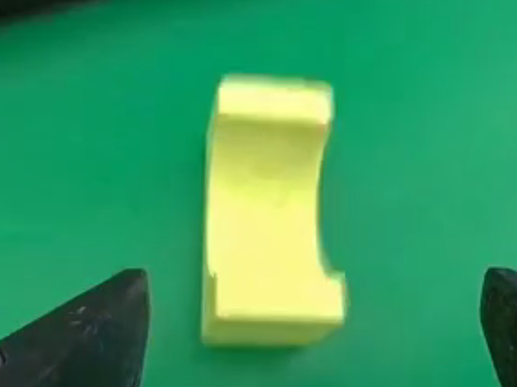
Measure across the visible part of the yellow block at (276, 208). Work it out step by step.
Physical size ≈ 6.8 cm
Endpoints: (273, 346), (279, 79)
Size in the image = √((279 - 273)² + (346 - 79)²) = 267 px
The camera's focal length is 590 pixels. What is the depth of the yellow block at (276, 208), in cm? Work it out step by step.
Depth = focal length · physical size / size in the image = 590 · 6.8 / 267 = 15.0 cm
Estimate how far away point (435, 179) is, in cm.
18.7
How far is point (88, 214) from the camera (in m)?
0.16
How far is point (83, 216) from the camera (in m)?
0.16
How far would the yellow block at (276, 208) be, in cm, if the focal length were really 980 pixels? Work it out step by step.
Depth = focal length · physical size / size in the image = 980 · 6.8 / 267 = 25.0 cm
